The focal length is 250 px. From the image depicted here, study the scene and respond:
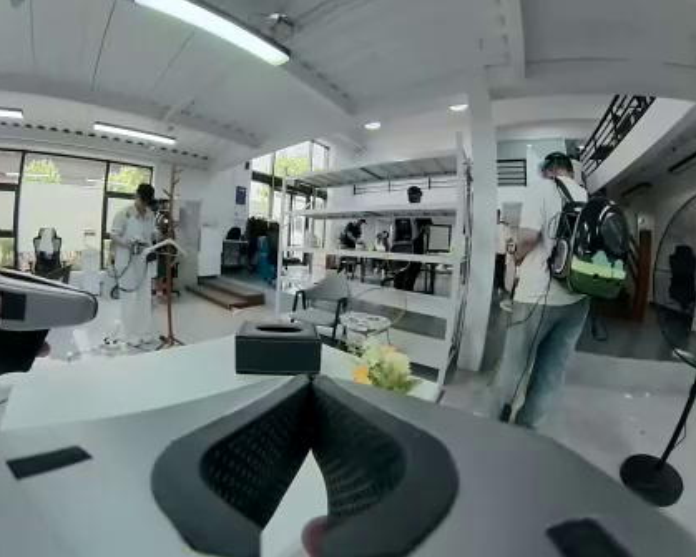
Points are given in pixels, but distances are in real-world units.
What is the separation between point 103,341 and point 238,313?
183.7 cm

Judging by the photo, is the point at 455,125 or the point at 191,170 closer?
the point at 191,170

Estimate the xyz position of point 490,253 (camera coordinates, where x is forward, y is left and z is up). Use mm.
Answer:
(2143, -1292, 209)

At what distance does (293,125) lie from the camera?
3.36 m

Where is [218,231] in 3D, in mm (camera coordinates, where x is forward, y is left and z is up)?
(4946, 2802, 996)

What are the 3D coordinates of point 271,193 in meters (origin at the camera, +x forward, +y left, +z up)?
(5.861, 1.889, 2.121)

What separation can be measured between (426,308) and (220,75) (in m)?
3.21

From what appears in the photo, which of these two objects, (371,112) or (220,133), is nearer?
(371,112)

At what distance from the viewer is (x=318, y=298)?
2381 millimetres

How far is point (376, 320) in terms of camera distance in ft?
6.85

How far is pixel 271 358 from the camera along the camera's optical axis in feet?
1.81

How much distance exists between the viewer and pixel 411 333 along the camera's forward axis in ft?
8.17

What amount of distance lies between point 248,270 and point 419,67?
17.391 ft

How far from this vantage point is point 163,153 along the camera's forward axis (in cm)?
398.7

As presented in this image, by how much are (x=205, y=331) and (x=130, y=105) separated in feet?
10.27

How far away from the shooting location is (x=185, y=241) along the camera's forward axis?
4.39 meters

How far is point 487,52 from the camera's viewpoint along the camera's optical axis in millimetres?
1661

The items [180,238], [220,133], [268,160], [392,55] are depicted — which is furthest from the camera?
[268,160]

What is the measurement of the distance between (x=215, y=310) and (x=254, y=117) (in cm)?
298.7

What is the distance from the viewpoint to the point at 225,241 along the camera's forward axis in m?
5.24

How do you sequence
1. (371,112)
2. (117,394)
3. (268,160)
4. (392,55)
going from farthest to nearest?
(268,160) > (371,112) > (392,55) > (117,394)

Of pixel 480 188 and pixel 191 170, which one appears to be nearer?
pixel 480 188

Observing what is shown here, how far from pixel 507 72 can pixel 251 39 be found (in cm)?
227.6
